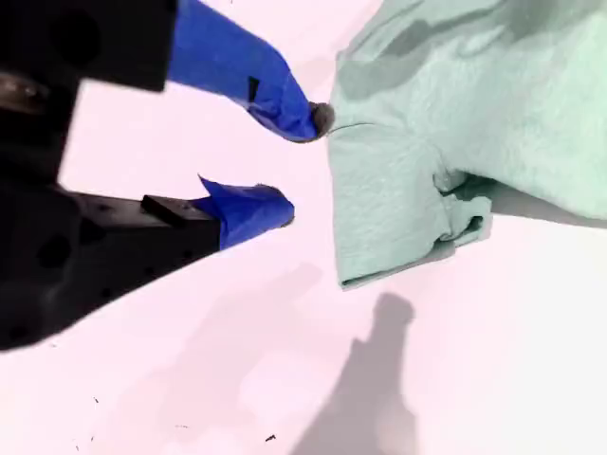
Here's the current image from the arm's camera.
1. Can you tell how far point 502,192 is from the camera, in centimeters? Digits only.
14.7
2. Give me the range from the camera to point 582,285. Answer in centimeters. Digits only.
12.1
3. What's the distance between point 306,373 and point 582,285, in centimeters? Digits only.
10.3
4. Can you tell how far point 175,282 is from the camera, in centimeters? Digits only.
24.8
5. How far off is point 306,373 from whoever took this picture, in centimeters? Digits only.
16.4
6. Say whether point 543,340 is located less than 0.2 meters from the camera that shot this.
Yes.
